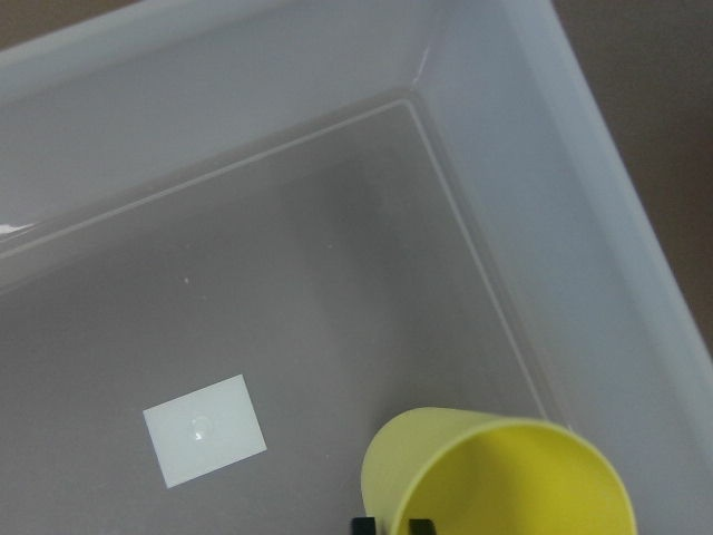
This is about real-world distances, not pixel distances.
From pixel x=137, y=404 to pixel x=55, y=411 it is 3.6 cm.
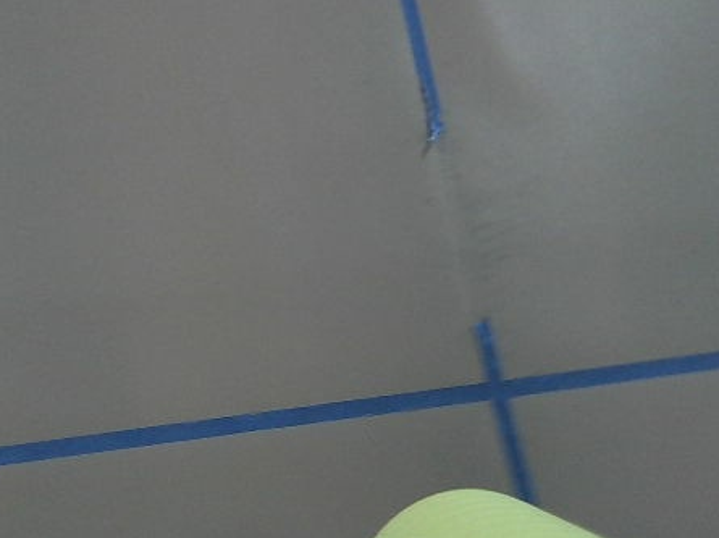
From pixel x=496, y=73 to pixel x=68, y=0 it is 27.2 cm.
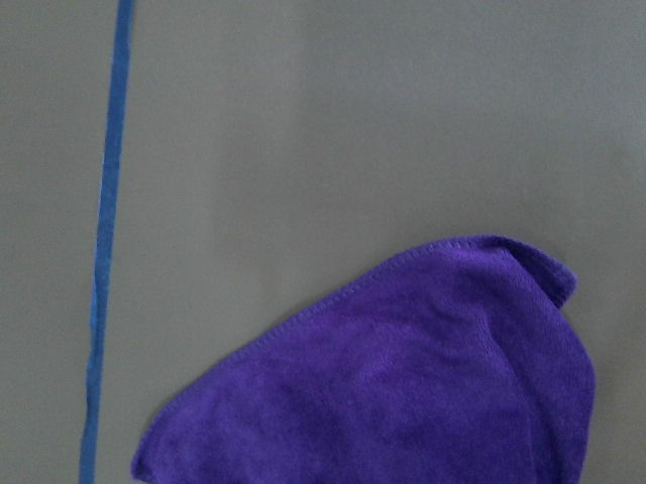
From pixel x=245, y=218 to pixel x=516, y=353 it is 15.0 cm.
